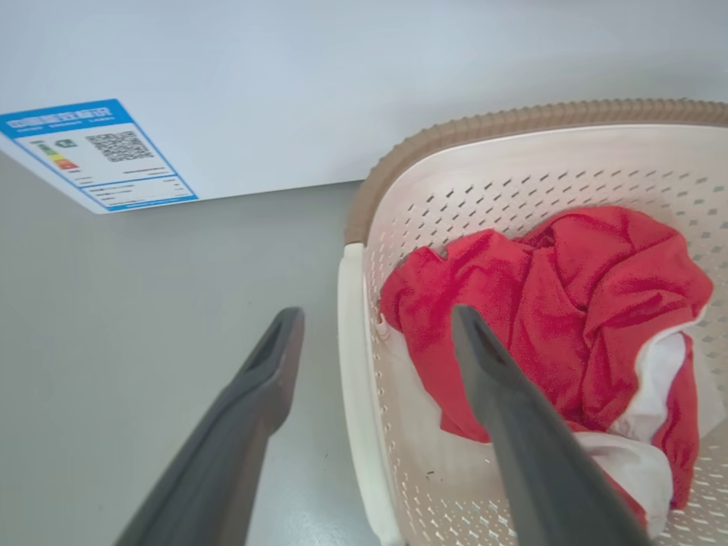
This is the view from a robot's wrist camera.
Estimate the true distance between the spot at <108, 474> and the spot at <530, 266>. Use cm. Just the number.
34.9
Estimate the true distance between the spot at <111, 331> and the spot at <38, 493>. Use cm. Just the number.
12.9
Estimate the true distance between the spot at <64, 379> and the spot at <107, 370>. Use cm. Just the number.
3.5
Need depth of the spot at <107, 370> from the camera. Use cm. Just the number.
29.3
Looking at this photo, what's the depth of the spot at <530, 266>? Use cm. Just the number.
26.6
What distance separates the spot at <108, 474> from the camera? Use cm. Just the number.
27.3
